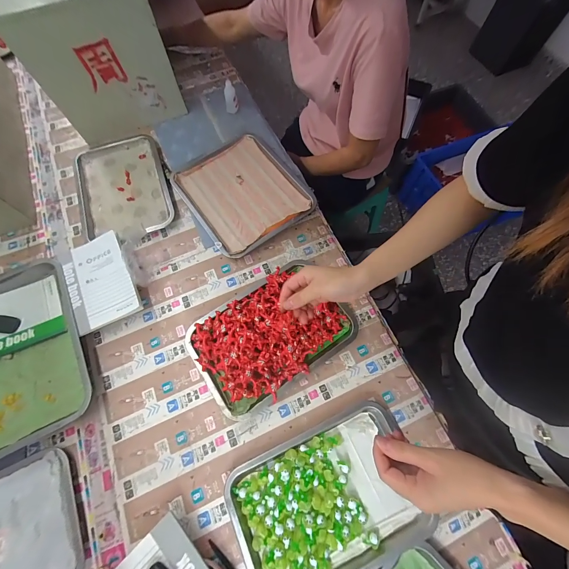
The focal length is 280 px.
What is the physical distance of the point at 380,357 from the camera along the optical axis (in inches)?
22.05

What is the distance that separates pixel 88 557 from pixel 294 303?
54.1cm

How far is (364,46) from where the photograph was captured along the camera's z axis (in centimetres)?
53.8

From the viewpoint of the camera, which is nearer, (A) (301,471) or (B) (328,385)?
(A) (301,471)

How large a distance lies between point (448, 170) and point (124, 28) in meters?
1.482

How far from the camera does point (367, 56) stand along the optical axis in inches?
21.56

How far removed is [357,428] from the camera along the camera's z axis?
0.513 metres

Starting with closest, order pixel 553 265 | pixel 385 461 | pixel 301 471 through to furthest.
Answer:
pixel 553 265 < pixel 385 461 < pixel 301 471

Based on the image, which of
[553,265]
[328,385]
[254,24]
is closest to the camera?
[553,265]

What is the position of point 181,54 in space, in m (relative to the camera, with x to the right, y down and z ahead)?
(-0.351, -0.785, 0.946)

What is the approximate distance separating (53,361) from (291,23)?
40.67 inches

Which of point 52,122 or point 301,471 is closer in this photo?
point 301,471

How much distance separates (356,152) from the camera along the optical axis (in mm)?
730

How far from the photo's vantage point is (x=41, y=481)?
493mm

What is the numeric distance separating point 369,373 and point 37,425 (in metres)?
0.636

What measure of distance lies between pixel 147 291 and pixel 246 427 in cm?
35.9

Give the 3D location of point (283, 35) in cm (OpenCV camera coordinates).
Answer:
(-0.3, -74.0, 82.3)

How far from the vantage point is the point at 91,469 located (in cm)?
49.7

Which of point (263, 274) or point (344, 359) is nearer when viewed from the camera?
point (344, 359)

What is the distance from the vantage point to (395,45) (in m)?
0.528

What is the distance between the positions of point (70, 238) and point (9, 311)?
0.200 metres

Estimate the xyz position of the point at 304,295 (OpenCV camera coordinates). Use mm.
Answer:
(27, 15, 379)

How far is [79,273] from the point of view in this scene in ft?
1.954
